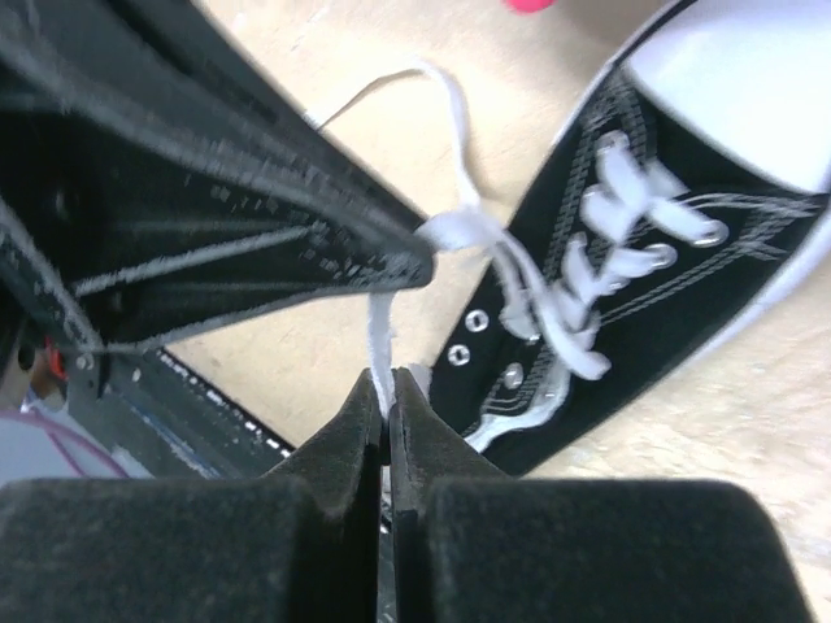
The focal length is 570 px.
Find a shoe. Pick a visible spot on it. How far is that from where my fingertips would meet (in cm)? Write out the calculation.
Where the fingertips would meet: at (386, 378), depth: about 15.0 cm
Shoe: at (708, 174), depth: about 16.8 cm
Forward = object depth - fingertip depth = 16.8 - 15.0 = 1.8 cm
Right of the fingertips: about 9.6 cm
Down from the fingertips: about -5.9 cm
Total distance = sqrt(forward^2 + right^2 + down^2) = sqrt(1.8^2 + 9.6^2 + (-5.9)^2) = 11.4 cm
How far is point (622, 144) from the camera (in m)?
0.176
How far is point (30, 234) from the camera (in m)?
0.096
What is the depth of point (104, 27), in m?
0.082
